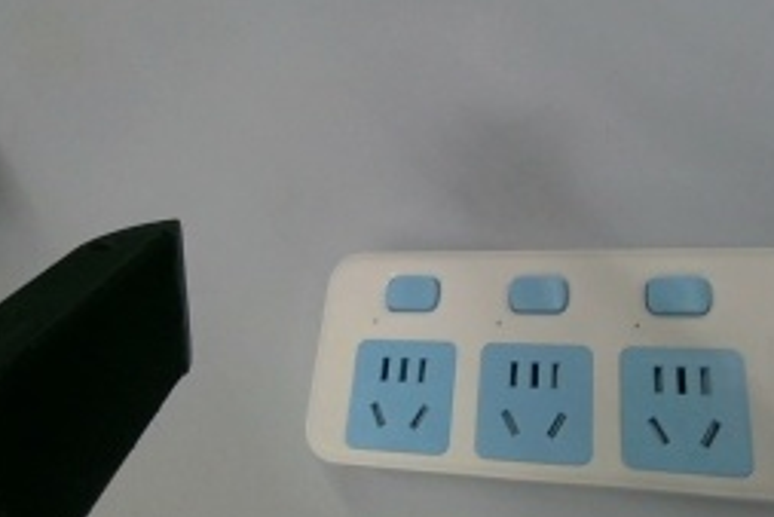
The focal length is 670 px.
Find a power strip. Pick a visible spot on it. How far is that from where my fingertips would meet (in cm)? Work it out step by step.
Where the fingertips would meet: at (485, 243), depth ≈ 11.2 cm
Power strip: at (561, 368), depth ≈ 19.9 cm
Ahead = object depth − fingertip depth = 19.9 − 11.2 = 8.7 cm
Right of the fingertips ≈ 3.0 cm
Down from the fingertips ≈ 4.4 cm
Total distance = √(ahead² + right² + down²) = √(8.7² + 3.0² + 4.4²) = 10.2 cm
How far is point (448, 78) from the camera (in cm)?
29.2
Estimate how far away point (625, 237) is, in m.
0.24
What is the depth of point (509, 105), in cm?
27.7
